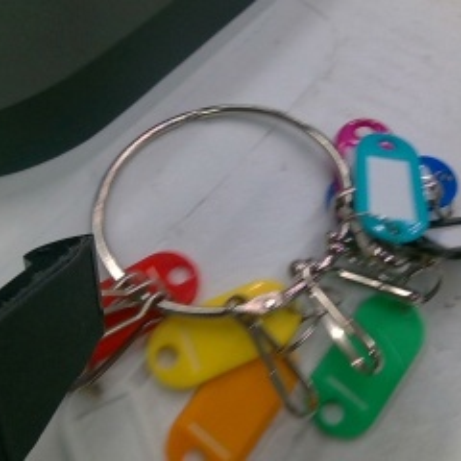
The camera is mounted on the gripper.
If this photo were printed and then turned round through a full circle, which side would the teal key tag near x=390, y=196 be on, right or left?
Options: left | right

right

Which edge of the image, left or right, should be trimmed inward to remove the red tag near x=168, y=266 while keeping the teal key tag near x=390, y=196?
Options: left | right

left

